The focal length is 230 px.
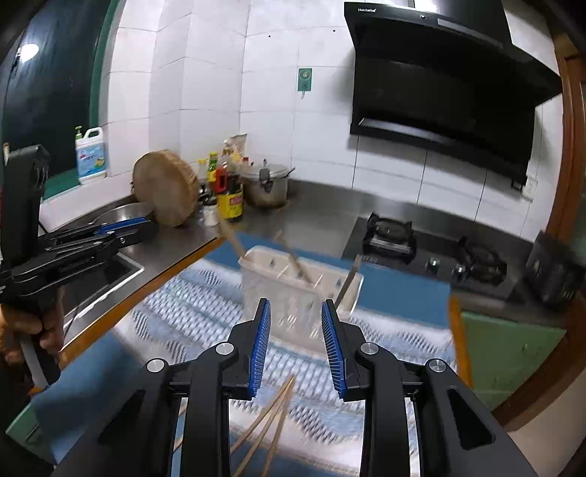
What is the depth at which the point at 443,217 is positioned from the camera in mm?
922

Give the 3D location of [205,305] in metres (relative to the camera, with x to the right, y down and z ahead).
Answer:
(-0.190, 0.142, 0.457)

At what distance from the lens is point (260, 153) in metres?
1.192

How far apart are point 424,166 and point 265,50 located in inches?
39.83

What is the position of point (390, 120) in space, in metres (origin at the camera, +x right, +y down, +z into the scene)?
(0.418, -0.513, 0.841)

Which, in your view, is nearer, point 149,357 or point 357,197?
point 149,357

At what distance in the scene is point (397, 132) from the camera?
842 millimetres

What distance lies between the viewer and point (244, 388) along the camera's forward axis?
62 millimetres

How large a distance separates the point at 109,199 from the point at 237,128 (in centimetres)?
76.1

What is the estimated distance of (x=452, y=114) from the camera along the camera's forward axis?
0.686 meters

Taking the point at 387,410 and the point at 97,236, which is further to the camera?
the point at 97,236

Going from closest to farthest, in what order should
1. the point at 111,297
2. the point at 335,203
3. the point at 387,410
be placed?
1. the point at 387,410
2. the point at 111,297
3. the point at 335,203

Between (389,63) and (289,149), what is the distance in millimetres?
662

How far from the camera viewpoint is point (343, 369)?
0.234ft

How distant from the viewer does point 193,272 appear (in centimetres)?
55.9

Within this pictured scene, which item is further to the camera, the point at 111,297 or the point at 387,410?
the point at 111,297

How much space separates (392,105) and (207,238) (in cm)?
90.7

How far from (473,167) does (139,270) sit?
4.521ft

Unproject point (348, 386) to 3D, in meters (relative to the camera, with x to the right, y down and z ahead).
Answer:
(0.018, 0.049, 0.063)

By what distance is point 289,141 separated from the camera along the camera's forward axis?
3.623 feet

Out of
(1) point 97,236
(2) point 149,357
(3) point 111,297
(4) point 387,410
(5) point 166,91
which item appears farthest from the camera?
(5) point 166,91

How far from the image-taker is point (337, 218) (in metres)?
1.032

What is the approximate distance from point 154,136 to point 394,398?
1.204 metres
